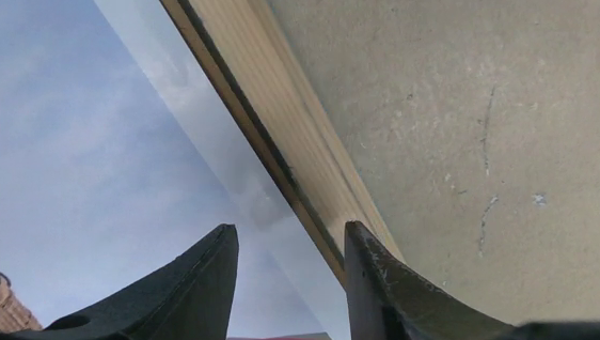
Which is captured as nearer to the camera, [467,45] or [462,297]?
[467,45]

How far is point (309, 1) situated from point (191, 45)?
41 millimetres

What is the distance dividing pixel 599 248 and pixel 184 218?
18.6cm

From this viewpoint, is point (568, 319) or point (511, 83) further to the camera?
point (568, 319)

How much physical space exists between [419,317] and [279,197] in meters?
0.10

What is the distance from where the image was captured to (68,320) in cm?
7.7

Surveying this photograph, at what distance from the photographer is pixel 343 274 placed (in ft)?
0.62

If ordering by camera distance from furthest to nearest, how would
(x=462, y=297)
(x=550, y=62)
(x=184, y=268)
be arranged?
(x=462, y=297) > (x=550, y=62) > (x=184, y=268)

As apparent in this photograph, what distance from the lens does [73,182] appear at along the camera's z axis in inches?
6.40

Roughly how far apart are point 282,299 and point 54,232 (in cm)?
9.0

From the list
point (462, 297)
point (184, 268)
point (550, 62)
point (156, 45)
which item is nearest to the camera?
point (184, 268)

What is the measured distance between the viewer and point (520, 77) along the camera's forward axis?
0.17 metres

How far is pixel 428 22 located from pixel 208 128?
0.279 ft

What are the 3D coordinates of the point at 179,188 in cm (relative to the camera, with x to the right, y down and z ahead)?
(-4.3, 0.7, 16.8)

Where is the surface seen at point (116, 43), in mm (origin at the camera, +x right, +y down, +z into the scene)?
(-58, -40, 146)

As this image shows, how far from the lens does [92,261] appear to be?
0.18 meters

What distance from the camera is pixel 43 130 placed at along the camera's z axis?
15.4cm

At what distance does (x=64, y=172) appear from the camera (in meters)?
0.16

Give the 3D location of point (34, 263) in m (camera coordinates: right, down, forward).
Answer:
(-0.099, 0.035, 0.174)

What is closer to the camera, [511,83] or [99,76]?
[99,76]

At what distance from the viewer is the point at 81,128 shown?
155 millimetres

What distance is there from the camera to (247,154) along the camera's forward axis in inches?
6.38

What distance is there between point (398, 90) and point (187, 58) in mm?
75
